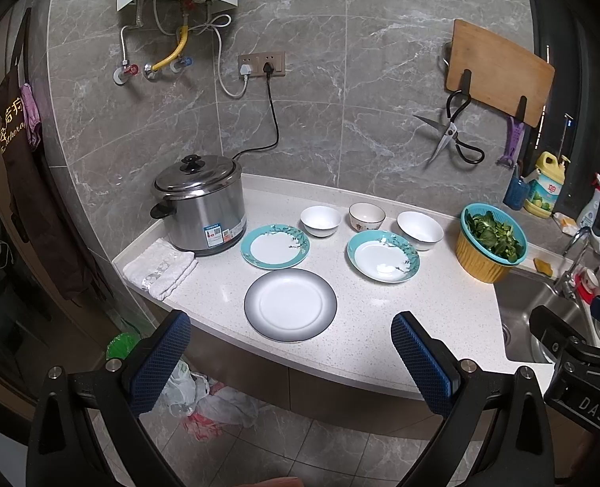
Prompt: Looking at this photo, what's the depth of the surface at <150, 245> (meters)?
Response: approx. 0.794m

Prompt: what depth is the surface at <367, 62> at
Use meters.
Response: approx. 0.678m

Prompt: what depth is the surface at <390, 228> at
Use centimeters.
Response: approx. 95.2cm

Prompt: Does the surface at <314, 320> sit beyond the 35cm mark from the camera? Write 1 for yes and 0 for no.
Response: 1

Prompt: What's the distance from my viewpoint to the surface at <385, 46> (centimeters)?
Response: approx. 61.4cm

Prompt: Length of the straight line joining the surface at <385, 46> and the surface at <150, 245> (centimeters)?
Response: approx. 112.8cm

